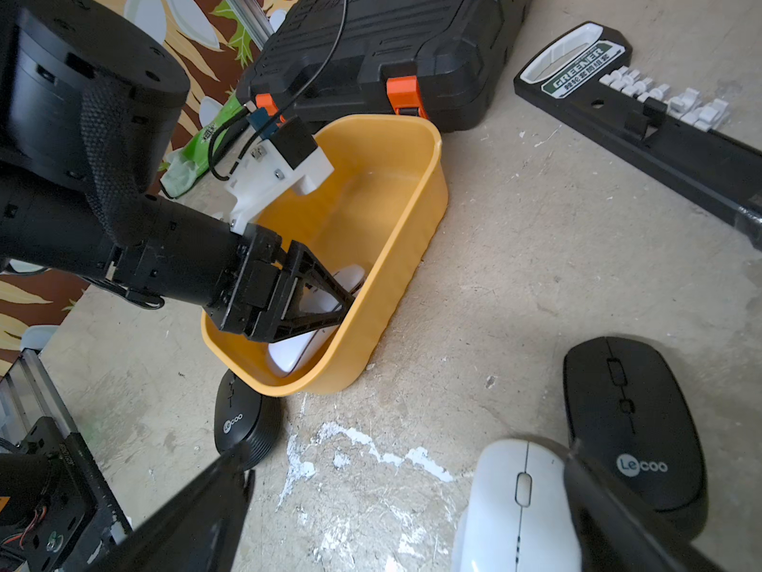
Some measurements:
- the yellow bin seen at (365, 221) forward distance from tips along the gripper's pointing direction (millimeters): 273
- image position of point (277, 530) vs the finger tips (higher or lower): lower
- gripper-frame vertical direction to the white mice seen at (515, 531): down
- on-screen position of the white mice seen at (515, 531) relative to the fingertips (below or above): below
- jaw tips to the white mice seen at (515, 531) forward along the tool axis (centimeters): 3.6
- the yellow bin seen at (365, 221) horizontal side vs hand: left
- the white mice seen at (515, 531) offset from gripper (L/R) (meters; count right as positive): +0.060
